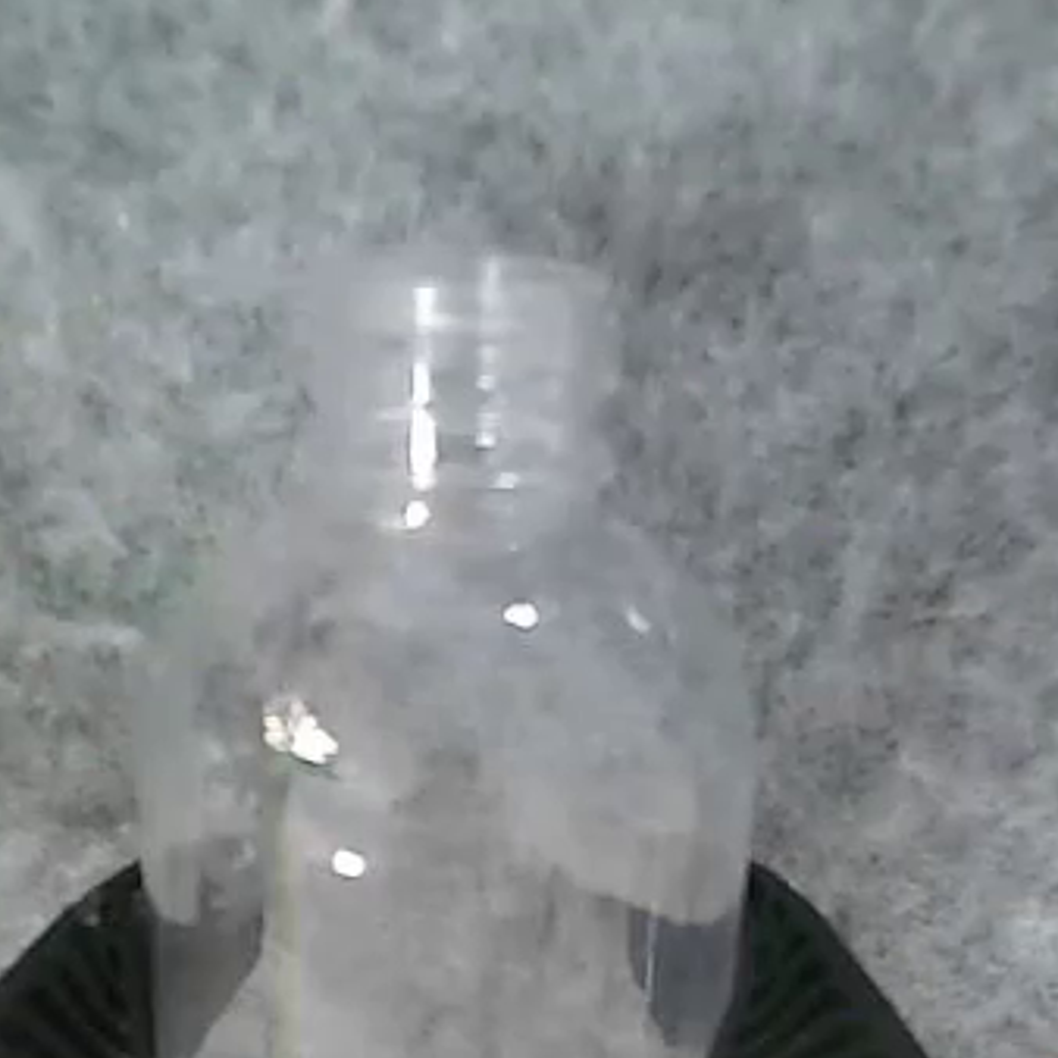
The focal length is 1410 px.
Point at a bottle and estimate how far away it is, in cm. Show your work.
Location: (442, 730)
Opposite edges: (142, 827), (746, 827)
Size in pixels = 746 − 142 = 604 px
Physical size ≈ 5.1 cm
Depth = focal length × physical size ÷ size in pixels = 1410 × 5.1 ÷ 604 = 11.9 cm
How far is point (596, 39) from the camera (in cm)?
10.4
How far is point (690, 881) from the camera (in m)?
0.120
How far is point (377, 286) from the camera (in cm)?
10.8
